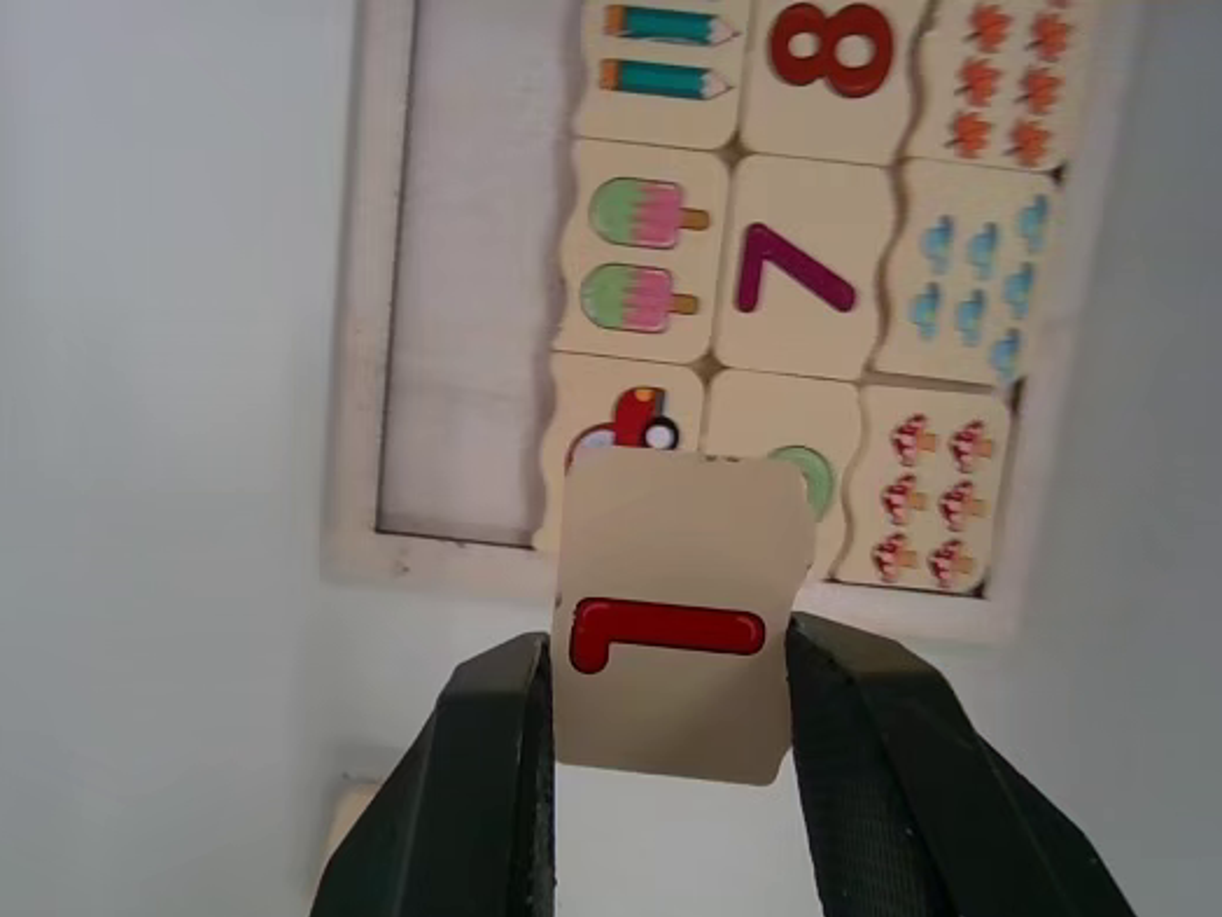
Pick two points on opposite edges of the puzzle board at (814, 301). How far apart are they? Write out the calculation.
Real span ≈ 12.9 cm
Edges: (347, 264), (1075, 322)
Span in pixels = √((1075 - 347)² + (322 - 264)²) = 730 px
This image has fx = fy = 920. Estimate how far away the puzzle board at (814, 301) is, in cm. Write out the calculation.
Distance from the camera = focal length · real span / span in pixels = 920 · 12.9 / 730 = 16.3 cm
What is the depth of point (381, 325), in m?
0.159
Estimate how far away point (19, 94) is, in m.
0.153
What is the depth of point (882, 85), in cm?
15.2
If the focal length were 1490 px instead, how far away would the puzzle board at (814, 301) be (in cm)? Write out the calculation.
Distance from the camera = focal length · real span / span in pixels = 1490 · 12.9 / 730 = 26.3 cm
